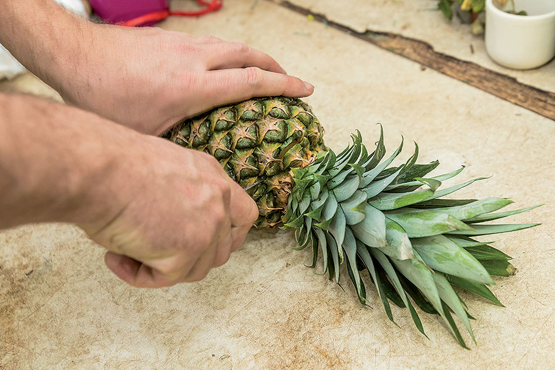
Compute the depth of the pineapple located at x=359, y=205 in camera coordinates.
About 19.4 inches from the camera.
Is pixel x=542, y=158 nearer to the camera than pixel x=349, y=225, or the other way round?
It looks like pixel x=349, y=225 is nearer.
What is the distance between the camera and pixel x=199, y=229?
Close to 17.3 inches.
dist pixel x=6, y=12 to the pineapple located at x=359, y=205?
My estimate is 12.7 inches.
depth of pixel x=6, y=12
22.6 inches from the camera.
